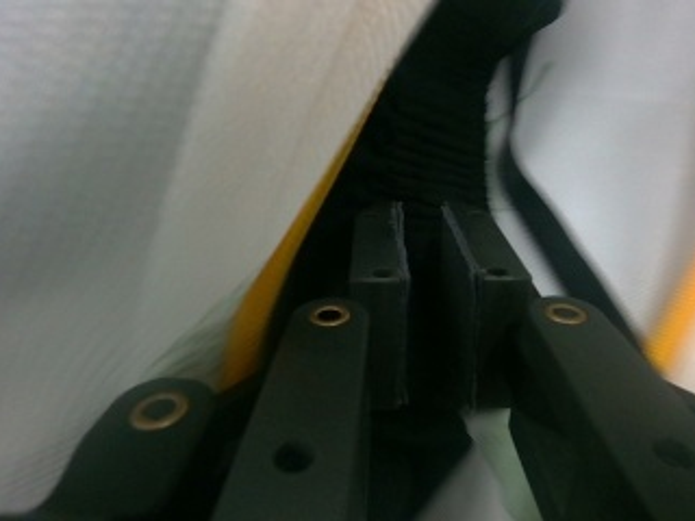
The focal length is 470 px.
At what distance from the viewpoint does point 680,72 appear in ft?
0.469

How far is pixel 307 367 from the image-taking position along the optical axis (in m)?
0.065

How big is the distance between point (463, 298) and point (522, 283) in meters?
0.012

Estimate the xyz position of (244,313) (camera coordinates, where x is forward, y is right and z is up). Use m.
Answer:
(0.087, -0.018, -0.010)

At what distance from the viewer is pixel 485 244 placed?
9.0 cm

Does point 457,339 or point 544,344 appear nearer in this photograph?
point 544,344

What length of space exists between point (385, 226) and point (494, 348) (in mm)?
37

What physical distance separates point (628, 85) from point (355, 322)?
134mm

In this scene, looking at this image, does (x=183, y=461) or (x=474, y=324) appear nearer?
(x=183, y=461)

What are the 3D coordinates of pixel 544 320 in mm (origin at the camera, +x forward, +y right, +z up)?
(71, 31, -9)

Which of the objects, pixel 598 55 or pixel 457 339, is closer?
pixel 457 339

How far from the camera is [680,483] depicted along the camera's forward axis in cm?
4.3

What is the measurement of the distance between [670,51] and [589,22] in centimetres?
3.0

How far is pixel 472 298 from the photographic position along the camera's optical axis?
3.16 inches

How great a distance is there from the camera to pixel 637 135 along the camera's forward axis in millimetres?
137

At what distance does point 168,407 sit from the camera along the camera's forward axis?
64 millimetres

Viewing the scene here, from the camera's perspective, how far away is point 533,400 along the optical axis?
2.74 inches

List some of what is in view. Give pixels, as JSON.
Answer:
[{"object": "black strap", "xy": [428, 120]}]
